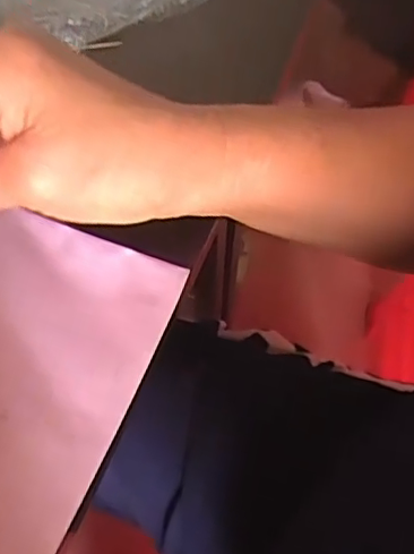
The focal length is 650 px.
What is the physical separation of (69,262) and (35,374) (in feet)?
0.189

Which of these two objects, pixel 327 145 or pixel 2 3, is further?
pixel 2 3

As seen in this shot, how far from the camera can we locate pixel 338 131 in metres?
0.286

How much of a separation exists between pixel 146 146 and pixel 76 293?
9.1 centimetres

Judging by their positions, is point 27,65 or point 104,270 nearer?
point 27,65

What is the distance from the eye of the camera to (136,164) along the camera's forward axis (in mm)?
240

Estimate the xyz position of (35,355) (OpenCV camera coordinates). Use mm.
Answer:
(-77, 35, 284)

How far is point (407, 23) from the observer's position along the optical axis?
0.870 metres

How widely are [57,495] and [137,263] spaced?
11.1 centimetres

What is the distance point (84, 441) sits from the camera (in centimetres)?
26.6

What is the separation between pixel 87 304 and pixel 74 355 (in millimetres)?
26

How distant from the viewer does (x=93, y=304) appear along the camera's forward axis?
299 millimetres

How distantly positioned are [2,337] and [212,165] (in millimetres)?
122

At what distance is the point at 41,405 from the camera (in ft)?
0.900

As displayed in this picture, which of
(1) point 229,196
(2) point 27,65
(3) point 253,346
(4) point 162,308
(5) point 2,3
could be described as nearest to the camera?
(2) point 27,65

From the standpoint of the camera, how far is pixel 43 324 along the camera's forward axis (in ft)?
0.956

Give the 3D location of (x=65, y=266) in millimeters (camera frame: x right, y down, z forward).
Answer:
(-68, -5, 306)

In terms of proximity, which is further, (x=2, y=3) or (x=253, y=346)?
(x=253, y=346)

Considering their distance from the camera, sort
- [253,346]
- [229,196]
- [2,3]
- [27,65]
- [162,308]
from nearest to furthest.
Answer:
[27,65], [229,196], [162,308], [2,3], [253,346]

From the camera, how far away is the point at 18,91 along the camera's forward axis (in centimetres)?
22.4

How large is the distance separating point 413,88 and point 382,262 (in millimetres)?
750

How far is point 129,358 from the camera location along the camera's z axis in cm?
28.4

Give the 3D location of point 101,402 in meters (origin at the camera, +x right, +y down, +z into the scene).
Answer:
(-0.046, 0.054, 0.274)
